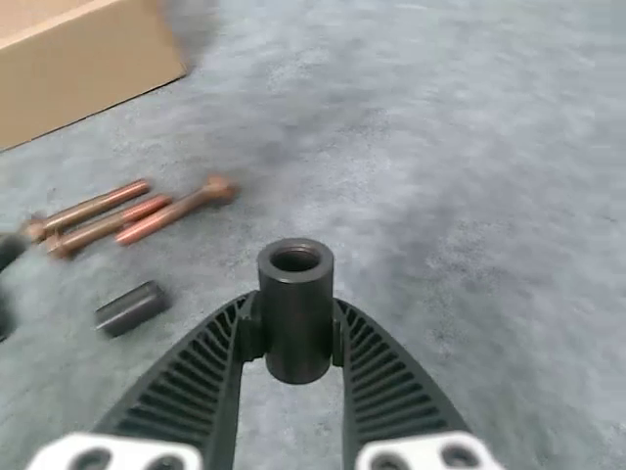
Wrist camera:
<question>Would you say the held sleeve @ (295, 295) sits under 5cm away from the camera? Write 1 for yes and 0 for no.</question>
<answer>0</answer>
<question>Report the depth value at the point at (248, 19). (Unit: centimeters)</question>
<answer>33.2</answer>
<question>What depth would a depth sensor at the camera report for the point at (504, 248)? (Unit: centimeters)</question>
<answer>23.7</answer>
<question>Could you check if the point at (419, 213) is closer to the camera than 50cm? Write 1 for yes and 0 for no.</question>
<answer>1</answer>
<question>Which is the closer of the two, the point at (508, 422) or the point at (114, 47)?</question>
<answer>point at (508, 422)</answer>
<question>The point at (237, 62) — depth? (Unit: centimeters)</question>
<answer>31.5</answer>
